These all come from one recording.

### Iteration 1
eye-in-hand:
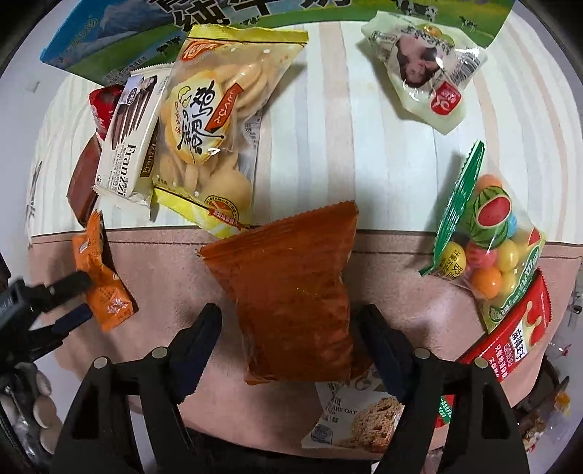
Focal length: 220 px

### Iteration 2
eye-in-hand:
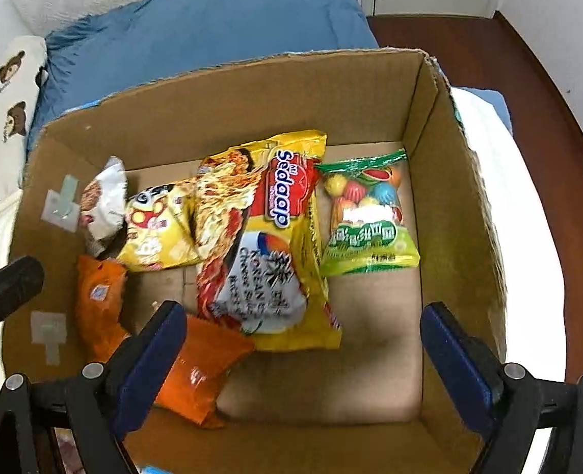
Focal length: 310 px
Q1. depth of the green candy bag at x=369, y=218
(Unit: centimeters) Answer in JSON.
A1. {"answer_cm": 24.0}

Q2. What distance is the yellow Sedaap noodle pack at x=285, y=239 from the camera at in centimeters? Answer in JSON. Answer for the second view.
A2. {"answer_cm": 23.5}

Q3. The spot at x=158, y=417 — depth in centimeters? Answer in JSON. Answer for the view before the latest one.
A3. {"answer_cm": 3.7}

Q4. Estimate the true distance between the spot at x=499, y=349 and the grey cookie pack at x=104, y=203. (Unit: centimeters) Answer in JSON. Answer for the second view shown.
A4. {"answer_cm": 32.6}

